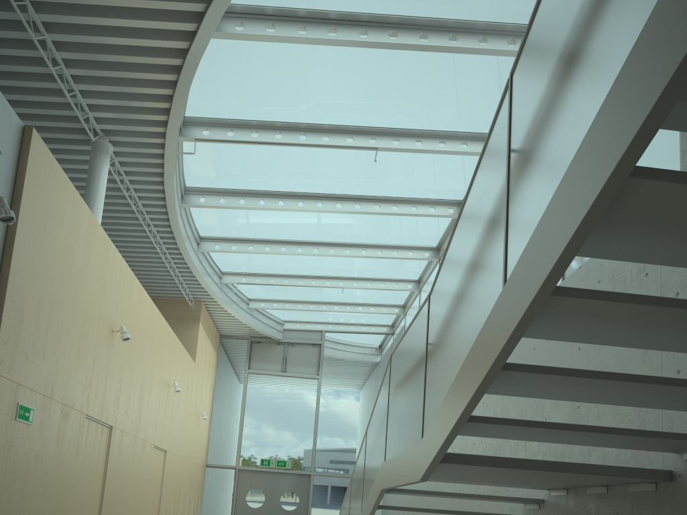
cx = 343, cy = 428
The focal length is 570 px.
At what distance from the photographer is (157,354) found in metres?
9.14

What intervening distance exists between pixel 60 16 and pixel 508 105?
4553mm

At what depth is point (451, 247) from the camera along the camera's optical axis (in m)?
3.29

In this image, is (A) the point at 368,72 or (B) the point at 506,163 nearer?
(B) the point at 506,163

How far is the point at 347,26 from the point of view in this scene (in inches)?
220

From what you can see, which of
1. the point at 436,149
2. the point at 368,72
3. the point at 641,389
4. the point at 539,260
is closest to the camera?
the point at 539,260

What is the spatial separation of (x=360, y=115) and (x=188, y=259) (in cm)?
437

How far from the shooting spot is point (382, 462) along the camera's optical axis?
17.5 ft

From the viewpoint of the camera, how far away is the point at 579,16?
183 cm

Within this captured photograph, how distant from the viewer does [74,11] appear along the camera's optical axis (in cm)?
492

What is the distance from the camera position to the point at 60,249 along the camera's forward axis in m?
5.34

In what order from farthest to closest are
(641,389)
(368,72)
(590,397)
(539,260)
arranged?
(368,72) → (590,397) → (641,389) → (539,260)

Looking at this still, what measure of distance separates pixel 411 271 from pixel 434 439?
9424 mm

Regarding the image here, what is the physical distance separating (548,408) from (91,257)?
16.3 ft

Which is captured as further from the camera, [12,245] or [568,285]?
[568,285]

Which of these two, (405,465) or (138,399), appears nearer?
(405,465)

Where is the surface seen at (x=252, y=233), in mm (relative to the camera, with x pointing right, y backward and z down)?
(-1637, -10265, -3502)

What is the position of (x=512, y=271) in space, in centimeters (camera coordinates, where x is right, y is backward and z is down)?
(65, -219, -60)

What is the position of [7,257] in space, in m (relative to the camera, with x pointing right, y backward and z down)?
(-2.65, -4.49, -1.34)

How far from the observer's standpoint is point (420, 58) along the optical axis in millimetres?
6077

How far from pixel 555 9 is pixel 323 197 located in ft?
24.0

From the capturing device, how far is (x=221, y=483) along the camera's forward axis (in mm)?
14915

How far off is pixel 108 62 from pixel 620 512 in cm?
617
